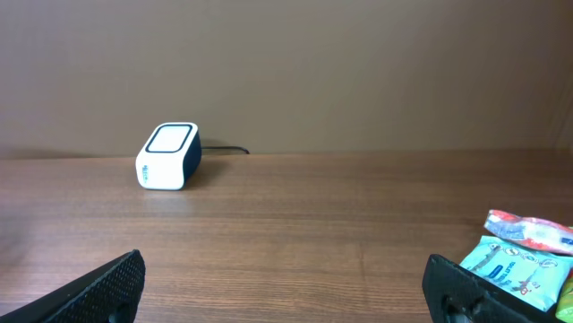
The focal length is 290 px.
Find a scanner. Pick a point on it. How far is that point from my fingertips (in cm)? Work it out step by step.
Where the fingertips would meet: at (283, 267), depth ~ 9.5 cm
Scanner: at (168, 156), depth ~ 50.2 cm
Forward = object depth - fingertip depth = 50.2 - 9.5 = 40.7 cm
Right of the fingertips ~ -19.9 cm
Down from the fingertips ~ -4.2 cm
Total distance = sqrt(forward**2 + right**2 + down**2) = sqrt(40.7**2 + (-19.9)**2 + (-4.2)**2) = 45.5 cm
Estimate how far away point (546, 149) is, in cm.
60.0
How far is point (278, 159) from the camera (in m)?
0.618
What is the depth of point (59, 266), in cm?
36.3
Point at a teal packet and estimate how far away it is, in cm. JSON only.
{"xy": [506, 270], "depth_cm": 29.4}
